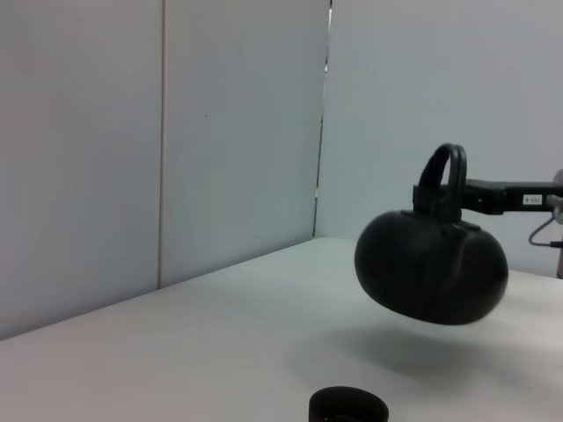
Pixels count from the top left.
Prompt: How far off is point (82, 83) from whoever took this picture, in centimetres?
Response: 52.3 centimeters or so.

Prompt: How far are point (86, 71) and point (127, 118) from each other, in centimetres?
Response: Close to 6.6 centimeters.

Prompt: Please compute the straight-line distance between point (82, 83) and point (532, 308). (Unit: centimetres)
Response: My estimate is 56.1 centimeters.

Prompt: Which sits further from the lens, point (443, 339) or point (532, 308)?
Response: I'd go with point (532, 308).

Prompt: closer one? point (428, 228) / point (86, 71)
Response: Pretty sure it's point (428, 228).

